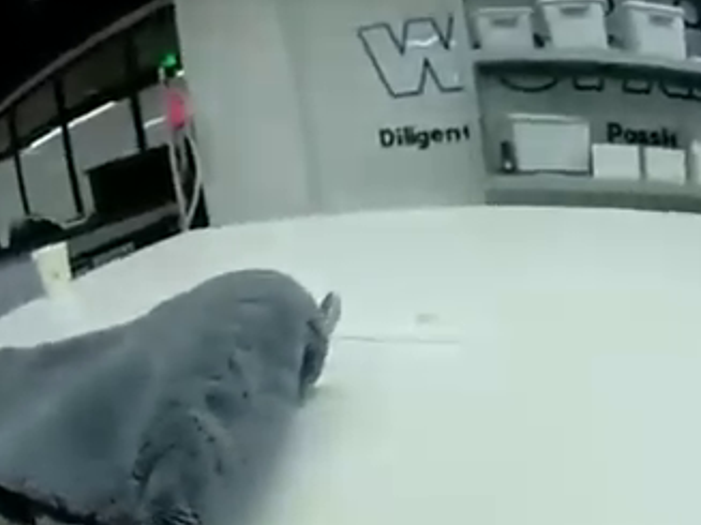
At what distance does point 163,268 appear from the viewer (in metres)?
0.708

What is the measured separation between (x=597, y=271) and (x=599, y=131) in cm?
219.2

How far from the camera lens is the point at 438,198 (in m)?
2.566

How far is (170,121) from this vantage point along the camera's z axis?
2.530 meters

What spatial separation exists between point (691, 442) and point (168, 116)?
285.4cm

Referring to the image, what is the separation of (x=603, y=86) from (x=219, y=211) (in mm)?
2383

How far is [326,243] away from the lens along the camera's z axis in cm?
71.5

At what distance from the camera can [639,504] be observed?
14.0 centimetres

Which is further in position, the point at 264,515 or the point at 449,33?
the point at 449,33

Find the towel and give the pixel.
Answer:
[121,410]

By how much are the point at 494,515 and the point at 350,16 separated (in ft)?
8.973

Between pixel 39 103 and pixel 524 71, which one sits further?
pixel 39 103

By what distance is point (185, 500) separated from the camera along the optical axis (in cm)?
11.8

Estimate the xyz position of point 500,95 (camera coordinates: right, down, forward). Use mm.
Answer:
(821, -941, 2293)

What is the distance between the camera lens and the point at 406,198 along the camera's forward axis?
262.0 cm

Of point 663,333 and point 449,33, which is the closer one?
point 663,333

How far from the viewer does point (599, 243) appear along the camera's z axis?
55.4 cm

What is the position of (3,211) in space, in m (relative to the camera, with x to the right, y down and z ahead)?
(-3.978, -0.805, 4.159)
